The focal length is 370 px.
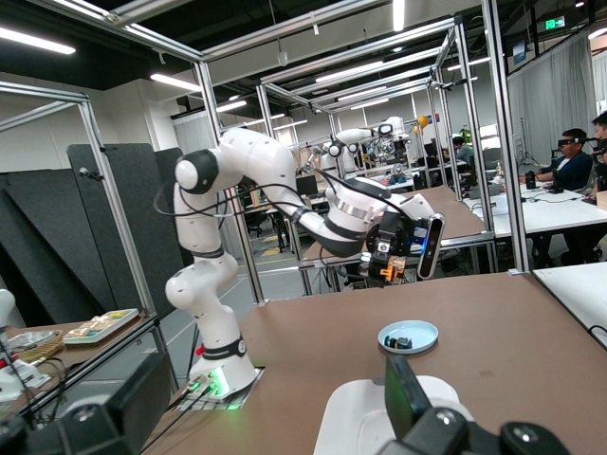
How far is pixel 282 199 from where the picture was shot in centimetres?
82.0

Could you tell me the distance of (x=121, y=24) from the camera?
4.055ft

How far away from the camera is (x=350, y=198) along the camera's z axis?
2.414ft

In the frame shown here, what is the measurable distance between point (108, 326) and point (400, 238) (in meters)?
1.69

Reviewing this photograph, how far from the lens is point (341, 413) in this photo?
662 mm

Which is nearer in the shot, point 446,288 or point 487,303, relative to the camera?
point 487,303

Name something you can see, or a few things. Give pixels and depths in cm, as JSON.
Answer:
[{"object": "box", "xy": [356, 417], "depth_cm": 64.3}, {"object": "switch", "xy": [399, 343], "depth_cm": 111.0}]

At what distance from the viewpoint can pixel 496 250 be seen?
2140 mm

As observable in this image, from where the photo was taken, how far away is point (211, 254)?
105.0 centimetres

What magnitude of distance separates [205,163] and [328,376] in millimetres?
686

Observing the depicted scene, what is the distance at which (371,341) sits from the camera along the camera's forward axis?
120.2 cm

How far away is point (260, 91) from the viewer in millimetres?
2215

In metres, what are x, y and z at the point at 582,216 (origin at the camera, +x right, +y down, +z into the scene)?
(1.589, -0.072, 2.086)

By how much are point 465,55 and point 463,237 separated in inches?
39.65

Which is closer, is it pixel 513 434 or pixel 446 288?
pixel 513 434

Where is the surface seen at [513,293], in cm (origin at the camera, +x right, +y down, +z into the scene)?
(74.8, 23.2, 131.4)

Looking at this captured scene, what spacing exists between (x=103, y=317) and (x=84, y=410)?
86.52 inches

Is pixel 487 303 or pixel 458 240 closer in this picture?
pixel 487 303
